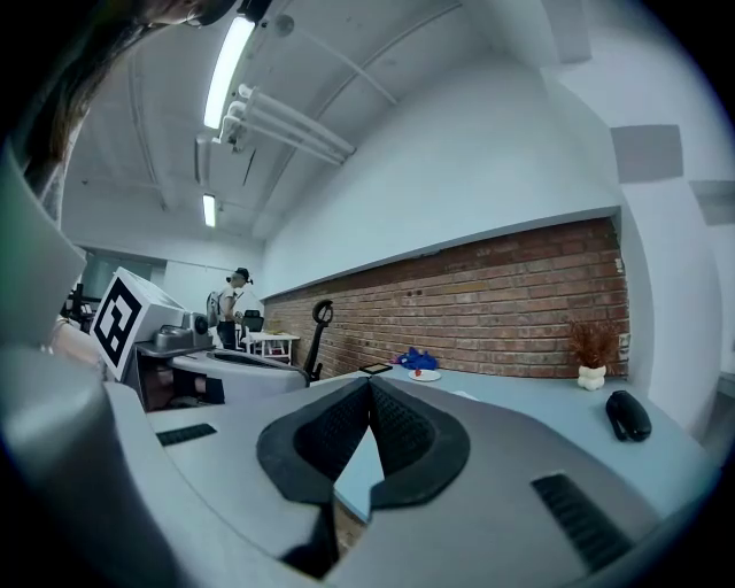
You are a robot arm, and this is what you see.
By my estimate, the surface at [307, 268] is 1.99 m from the camera.
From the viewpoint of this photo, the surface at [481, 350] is 0.75 m away.
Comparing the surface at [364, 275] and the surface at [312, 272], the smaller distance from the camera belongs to the surface at [364, 275].
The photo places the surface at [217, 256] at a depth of 3.67 m.
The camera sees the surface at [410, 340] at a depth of 1.05 m.
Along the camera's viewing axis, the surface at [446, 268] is 0.94 m out.
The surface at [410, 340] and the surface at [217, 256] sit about 5.16 m from each other.
